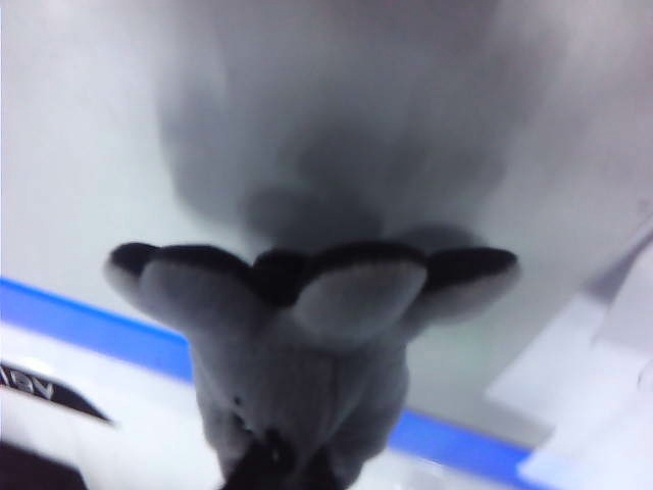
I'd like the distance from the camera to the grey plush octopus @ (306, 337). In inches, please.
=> 3.2 inches
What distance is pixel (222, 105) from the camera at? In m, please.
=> 0.122 meters
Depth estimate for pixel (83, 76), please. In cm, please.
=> 12.8 centimeters
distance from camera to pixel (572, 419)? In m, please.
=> 0.162 meters
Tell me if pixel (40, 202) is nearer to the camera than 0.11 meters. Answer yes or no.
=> no
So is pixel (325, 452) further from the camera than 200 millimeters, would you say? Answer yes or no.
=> no
